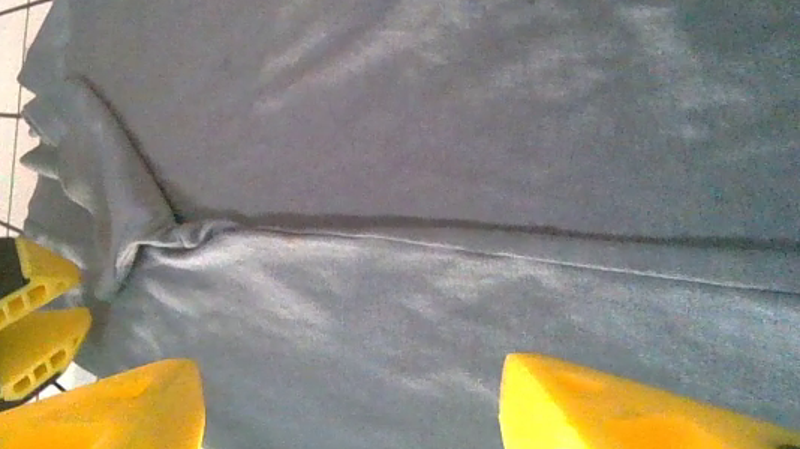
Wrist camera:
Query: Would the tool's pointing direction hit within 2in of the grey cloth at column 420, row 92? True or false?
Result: true
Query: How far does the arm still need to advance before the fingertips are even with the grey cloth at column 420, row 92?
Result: approx. 5.8in
